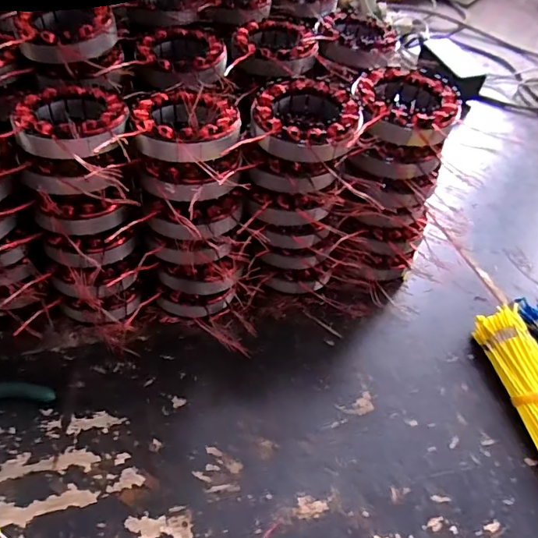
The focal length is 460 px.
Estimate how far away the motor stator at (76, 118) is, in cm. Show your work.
Endpoints: (10, 118), (128, 118)
True span ≈ 9.3 cm
Span in the image = 128 − 10 = 118 px
Depth = focal length × true span ÷ span in the image = 460 × 9.3 ÷ 118 = 36.3 cm
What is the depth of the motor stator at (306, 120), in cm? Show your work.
Endpoints: (250, 121), (363, 121)
True span ≈ 9.3 cm
Span in the image = 363 − 250 = 113 px
Depth = focal length × true span ÷ span in the image = 460 × 9.3 ÷ 113 = 37.9 cm
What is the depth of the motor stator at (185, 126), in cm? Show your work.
Endpoints: (131, 123), (241, 130)
True span ≈ 9.0 cm
Span in the image = √((241 − 131)² + (130 − 123)²) = 110 px
Depth = focal length × true span ÷ span in the image = 460 × 9.0 ÷ 110 = 37.6 cm
